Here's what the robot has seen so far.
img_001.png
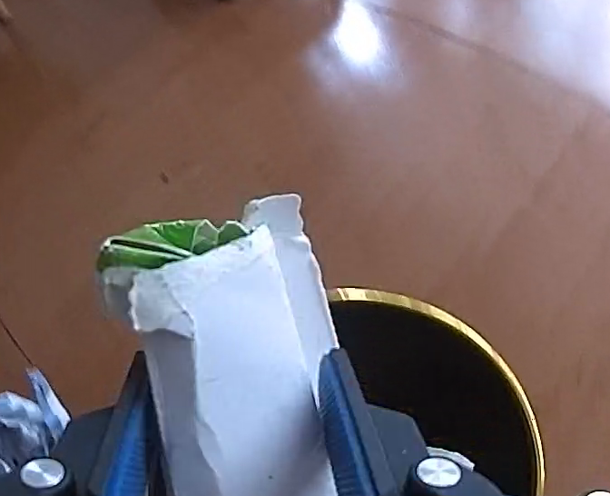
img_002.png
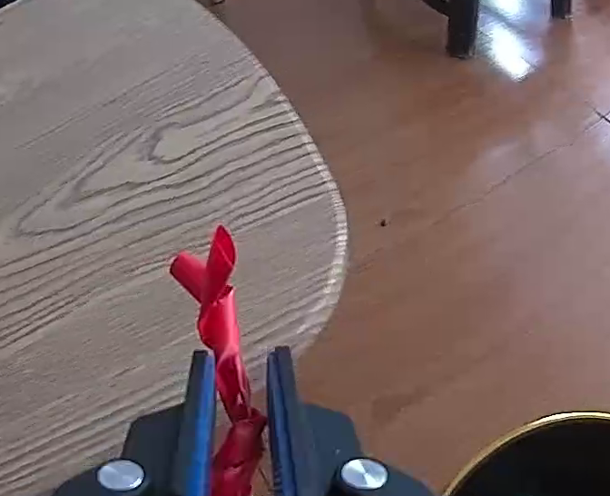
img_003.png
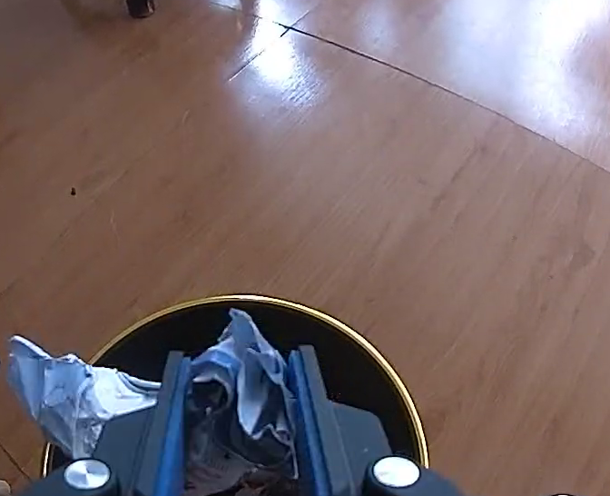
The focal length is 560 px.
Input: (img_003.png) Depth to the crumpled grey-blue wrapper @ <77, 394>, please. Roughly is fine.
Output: 135mm
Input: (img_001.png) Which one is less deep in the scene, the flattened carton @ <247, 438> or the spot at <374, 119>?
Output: the flattened carton @ <247, 438>
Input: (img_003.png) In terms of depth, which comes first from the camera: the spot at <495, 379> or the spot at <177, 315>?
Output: the spot at <177, 315>
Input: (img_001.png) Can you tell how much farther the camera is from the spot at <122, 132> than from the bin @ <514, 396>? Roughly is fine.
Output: 550mm
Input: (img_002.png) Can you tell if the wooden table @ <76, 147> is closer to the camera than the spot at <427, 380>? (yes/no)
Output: yes
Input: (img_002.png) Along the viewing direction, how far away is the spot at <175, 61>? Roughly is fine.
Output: 370mm
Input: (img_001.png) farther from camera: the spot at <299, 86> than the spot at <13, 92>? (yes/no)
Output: no
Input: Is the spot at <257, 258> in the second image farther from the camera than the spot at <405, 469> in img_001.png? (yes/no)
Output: yes
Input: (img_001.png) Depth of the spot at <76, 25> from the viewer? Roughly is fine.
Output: 1095mm
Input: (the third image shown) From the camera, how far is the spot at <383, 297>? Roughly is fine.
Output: 666mm
